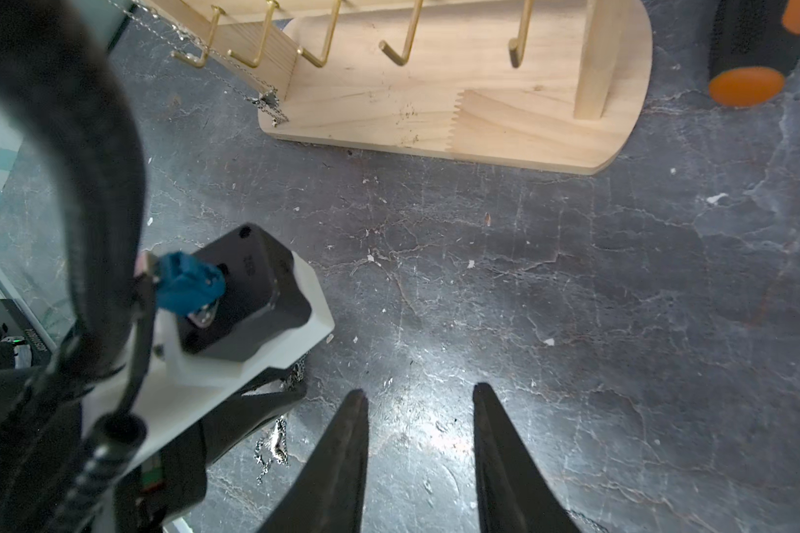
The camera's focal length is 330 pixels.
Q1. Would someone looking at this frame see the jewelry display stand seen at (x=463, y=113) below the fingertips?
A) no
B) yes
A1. A

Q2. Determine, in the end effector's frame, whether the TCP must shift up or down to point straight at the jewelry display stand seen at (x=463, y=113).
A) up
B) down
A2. A

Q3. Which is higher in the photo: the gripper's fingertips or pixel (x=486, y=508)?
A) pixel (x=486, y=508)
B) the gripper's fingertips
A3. B

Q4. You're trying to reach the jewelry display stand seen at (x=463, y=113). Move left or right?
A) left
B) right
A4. B

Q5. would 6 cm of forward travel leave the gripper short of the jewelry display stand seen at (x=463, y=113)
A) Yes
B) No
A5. A

